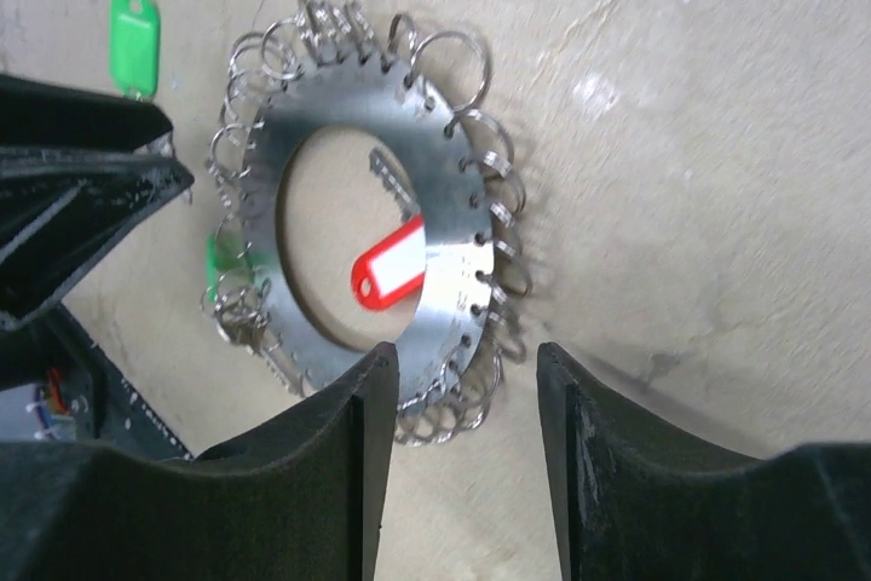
Q: I need the actual distance from the red-tagged key located at 386,275 to the green tag located at 133,81, not the on-screen one.
A: Around 7.3 inches, point to point.
Q: What gripper opening do I need for the red-tagged key located at 386,275?
A: That'd be about 0.8 inches.
Q: quick check: the green tag located at 133,81 or the red-tagged key located at 386,275 closer to cam?
A: I'd say the red-tagged key.
